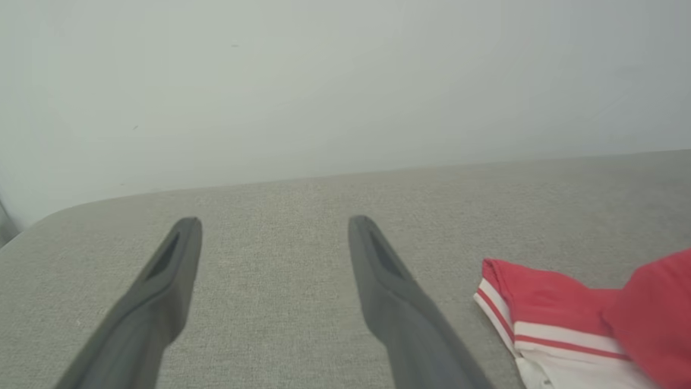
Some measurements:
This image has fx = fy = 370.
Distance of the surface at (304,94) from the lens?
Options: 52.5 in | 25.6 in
25.6 in
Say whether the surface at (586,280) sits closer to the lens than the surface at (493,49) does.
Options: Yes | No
Yes
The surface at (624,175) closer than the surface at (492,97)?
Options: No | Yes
Yes
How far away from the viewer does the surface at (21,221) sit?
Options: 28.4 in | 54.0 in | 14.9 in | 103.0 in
28.4 in
